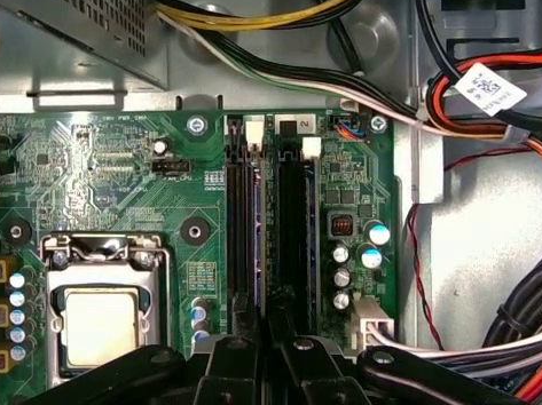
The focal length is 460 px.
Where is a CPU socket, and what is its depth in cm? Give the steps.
Pixel: (108, 279)
Edges: (47, 309), (169, 302)
Apparent size = sqrt((169 - 47)**2 + (309 - 302)**2) = 122 px
True size ~ 4.9 cm
Depth = focal length * true size / apparent size = 460 * 4.9 / 122 = 18.5 cm
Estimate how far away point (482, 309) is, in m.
0.193
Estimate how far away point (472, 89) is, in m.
0.115
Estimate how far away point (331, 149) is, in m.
0.182
